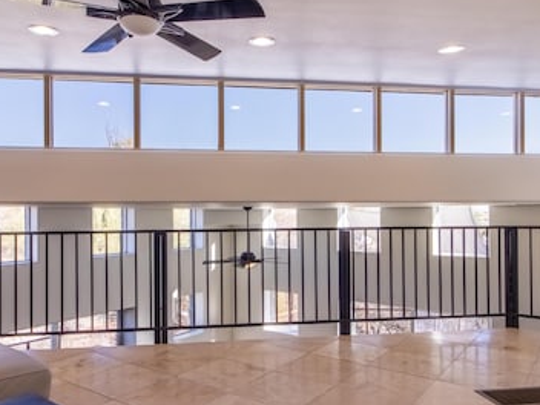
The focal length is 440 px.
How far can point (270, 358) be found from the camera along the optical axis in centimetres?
337

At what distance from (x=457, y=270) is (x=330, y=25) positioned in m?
5.76

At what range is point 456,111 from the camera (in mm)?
5968

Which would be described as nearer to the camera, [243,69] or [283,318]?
[243,69]

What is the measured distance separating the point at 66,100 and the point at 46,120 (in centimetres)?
33

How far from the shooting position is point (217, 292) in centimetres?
1029

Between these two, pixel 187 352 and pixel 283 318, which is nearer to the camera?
pixel 187 352

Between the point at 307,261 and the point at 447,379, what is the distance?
6.50 m

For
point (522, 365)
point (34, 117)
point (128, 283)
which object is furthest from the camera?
point (128, 283)

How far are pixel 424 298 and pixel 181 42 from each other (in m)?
6.97

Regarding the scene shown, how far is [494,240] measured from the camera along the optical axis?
771 centimetres

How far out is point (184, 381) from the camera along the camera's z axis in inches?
114

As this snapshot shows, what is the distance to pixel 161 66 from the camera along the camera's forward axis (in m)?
4.98

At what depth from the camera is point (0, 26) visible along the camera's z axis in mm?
3816

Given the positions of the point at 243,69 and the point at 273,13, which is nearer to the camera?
the point at 273,13

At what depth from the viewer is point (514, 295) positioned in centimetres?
443

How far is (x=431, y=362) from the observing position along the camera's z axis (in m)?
3.30

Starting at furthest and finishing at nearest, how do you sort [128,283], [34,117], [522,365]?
[128,283], [34,117], [522,365]

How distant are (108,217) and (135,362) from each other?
210 inches

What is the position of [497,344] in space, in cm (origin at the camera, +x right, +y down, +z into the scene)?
(191, 120, 378)

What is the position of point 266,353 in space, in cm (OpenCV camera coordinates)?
(-4, 120, 349)

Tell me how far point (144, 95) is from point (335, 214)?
487cm

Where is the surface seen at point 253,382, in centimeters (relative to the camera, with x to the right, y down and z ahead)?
(-11, 119, 288)
